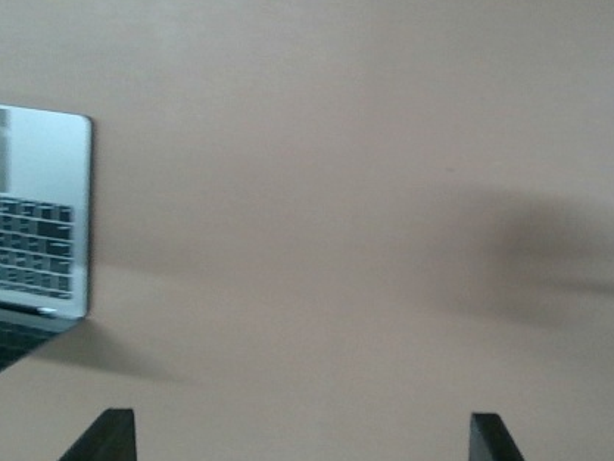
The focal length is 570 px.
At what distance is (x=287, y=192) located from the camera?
55.2 centimetres

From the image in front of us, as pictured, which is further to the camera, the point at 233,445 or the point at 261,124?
the point at 233,445

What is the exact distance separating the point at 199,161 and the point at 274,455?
0.321m

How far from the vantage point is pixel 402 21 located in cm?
50.0

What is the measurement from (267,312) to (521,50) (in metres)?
0.347

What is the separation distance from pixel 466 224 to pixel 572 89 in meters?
0.153

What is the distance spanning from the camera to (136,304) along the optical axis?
0.606 meters

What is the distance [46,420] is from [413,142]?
0.505m

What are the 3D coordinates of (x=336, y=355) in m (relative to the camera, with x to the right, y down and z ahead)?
(0.031, 0.126, 0.579)

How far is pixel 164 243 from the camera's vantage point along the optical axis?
586mm

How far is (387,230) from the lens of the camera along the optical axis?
54.3cm

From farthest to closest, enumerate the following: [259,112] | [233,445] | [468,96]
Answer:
[233,445] > [259,112] > [468,96]

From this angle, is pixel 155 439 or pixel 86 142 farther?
pixel 155 439

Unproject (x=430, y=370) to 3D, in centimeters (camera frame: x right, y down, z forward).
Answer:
(12.4, 14.0, 56.5)

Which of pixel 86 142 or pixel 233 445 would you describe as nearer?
pixel 86 142

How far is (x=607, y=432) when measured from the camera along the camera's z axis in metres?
0.547

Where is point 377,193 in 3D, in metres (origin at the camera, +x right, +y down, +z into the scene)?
(0.067, -0.035, 0.537)

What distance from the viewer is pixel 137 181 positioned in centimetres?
57.7

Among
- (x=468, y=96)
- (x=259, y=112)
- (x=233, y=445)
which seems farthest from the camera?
(x=233, y=445)

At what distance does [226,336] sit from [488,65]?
1.207 ft

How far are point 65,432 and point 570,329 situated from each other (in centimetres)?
55.1

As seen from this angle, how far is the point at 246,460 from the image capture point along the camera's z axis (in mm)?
623

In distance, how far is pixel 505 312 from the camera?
540mm
